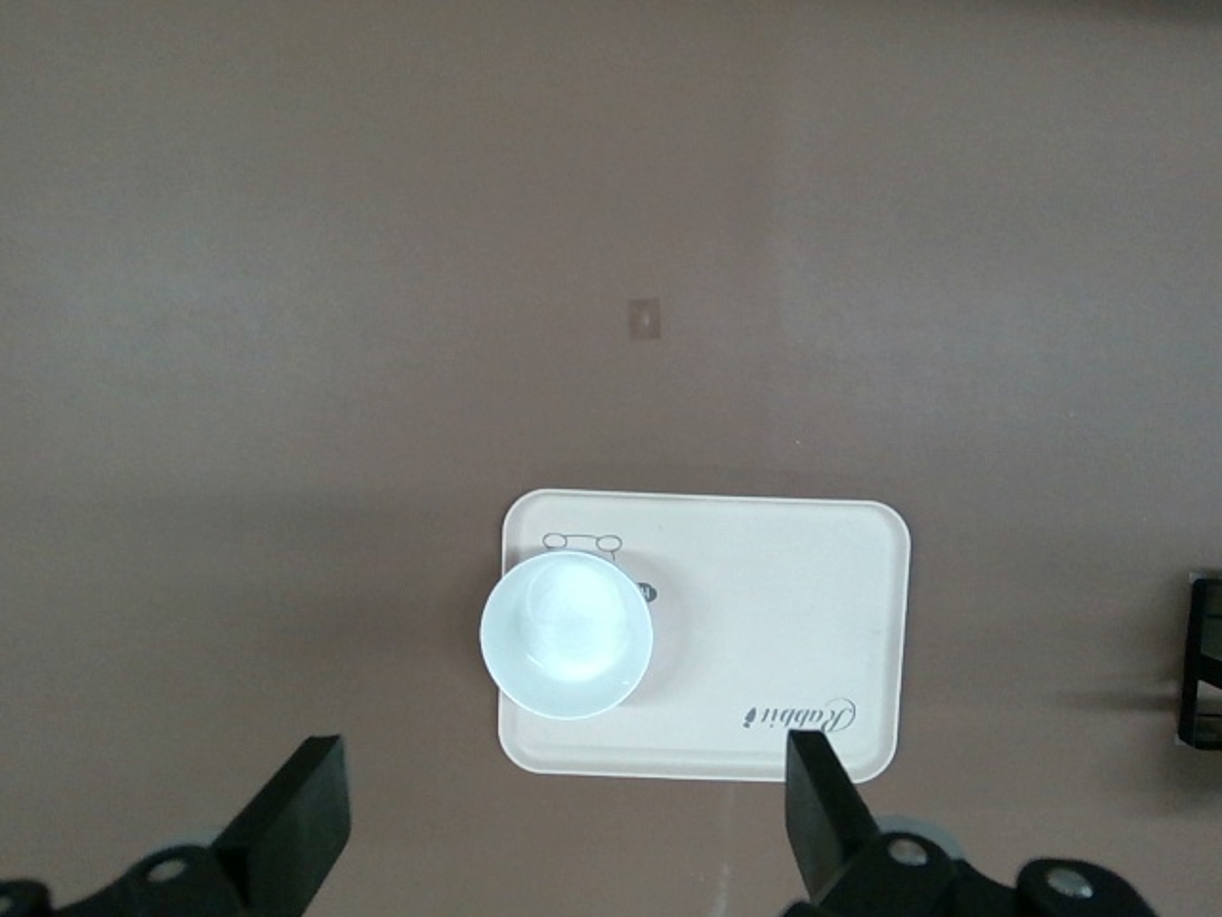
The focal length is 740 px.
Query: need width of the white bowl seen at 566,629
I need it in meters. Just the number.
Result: 0.120
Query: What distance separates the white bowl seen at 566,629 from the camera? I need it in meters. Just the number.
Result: 0.552
